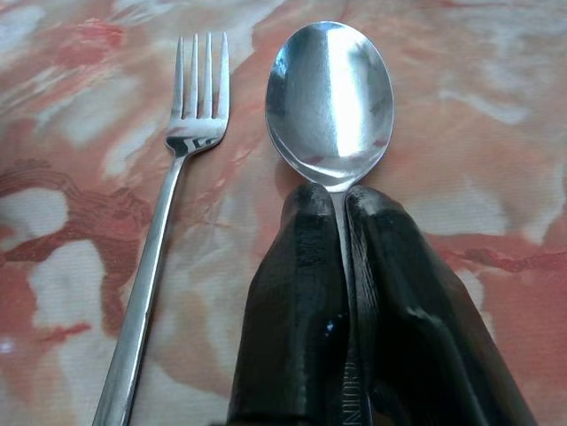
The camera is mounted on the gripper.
| closer to camera (the point at [60, 381] vs the spoon located at [330, 98]) | the point at [60, 381] |
| real distance the spoon located at [330, 98] to the point at [427, 57] | 0.064m |
| the point at [128, 44] depth | 0.183m |
| distance from camera to the point at [68, 358] | 0.099m |
| camera-to-point at [110, 234] distance | 0.119m |
